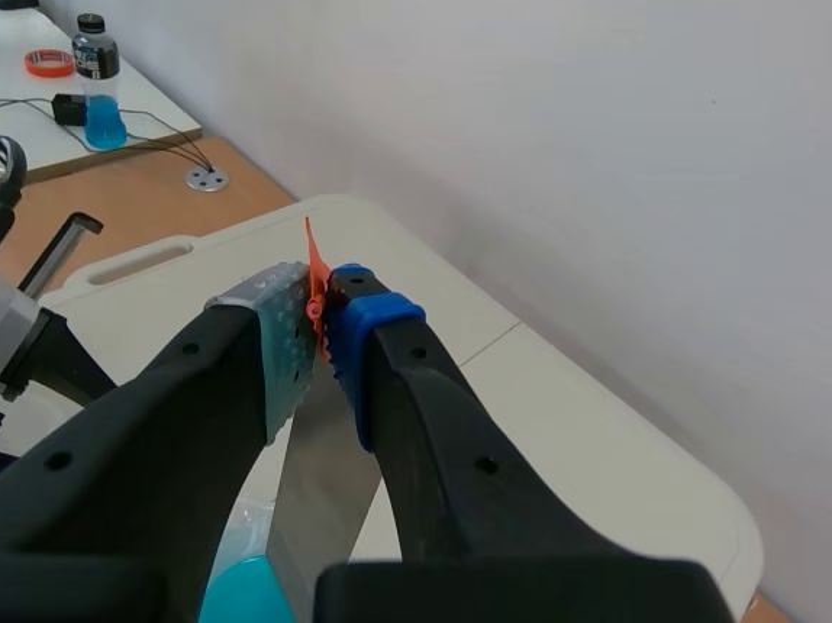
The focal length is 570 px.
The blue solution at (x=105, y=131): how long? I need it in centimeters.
9cm
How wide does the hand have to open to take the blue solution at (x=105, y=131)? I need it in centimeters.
6cm
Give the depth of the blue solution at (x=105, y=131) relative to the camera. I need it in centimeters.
98cm
